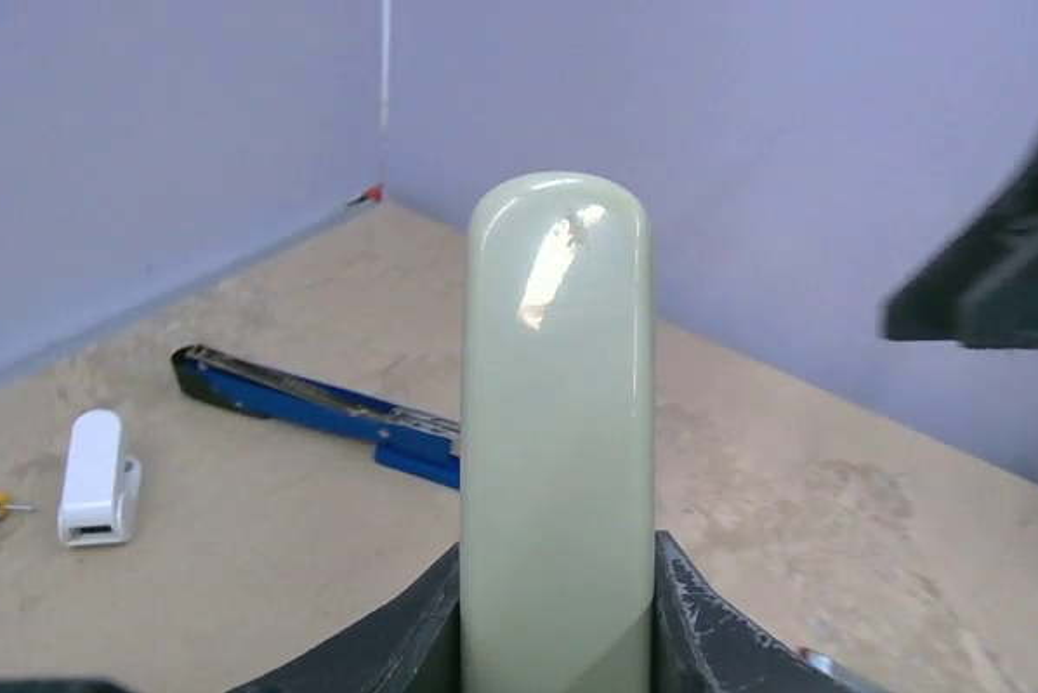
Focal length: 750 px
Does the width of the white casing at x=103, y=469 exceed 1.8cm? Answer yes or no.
Yes.
